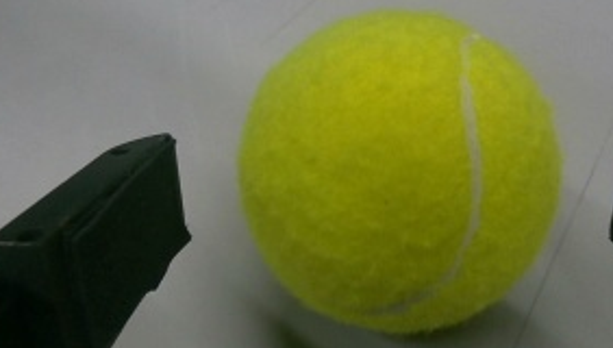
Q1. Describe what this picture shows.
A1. A bright yellow-green tennis ball with a pale curved seam sits on a plain grey surface, with a dark gripper finger at the left.

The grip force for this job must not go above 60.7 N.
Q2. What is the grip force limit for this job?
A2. 60.7 N

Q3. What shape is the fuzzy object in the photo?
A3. It is round, like a sphere.

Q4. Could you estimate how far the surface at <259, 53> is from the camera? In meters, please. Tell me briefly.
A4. Estimated at 0.17 metres.

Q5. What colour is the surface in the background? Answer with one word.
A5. Grey

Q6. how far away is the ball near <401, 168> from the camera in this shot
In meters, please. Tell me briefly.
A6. 0.07 metres from the camera.

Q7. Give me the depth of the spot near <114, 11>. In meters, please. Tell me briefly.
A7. Around 0.19 metres.

